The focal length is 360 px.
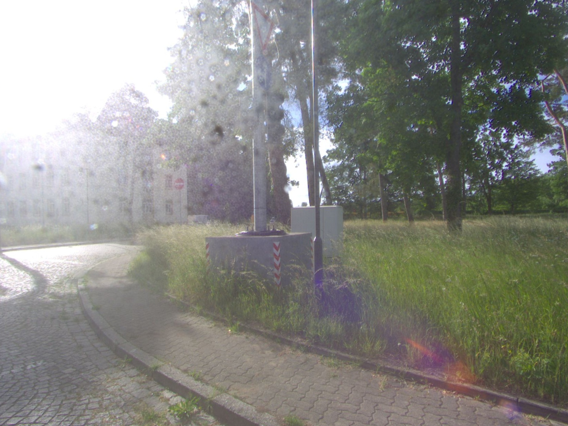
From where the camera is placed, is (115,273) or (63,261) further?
(63,261)

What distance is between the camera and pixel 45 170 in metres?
44.1

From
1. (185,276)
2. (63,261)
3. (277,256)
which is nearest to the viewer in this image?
(277,256)

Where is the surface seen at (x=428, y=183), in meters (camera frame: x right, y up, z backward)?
(7.04, 1.36, -18.12)

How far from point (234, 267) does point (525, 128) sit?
585 inches

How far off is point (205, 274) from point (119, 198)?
42296 millimetres

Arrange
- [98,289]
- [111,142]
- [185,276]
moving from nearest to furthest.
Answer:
1. [185,276]
2. [98,289]
3. [111,142]

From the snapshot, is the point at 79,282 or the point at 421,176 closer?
the point at 79,282

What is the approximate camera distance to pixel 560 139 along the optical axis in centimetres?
4671

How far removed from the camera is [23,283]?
8882 millimetres

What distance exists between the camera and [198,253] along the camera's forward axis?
5.62 m

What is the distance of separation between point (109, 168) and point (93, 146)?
3.02m

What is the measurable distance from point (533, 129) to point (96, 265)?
17.7m

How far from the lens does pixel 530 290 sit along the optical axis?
407 cm

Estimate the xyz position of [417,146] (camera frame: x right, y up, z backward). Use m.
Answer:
(5.82, 2.81, -16.28)

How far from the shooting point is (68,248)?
60.7ft

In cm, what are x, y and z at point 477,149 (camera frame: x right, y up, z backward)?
(882, 279, -1716)

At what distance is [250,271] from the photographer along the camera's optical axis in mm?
5513

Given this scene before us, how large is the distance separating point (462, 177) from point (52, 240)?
938 inches

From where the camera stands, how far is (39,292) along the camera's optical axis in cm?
770

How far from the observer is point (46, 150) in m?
44.0

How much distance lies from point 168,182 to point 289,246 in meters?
49.3

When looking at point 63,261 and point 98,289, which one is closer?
point 98,289
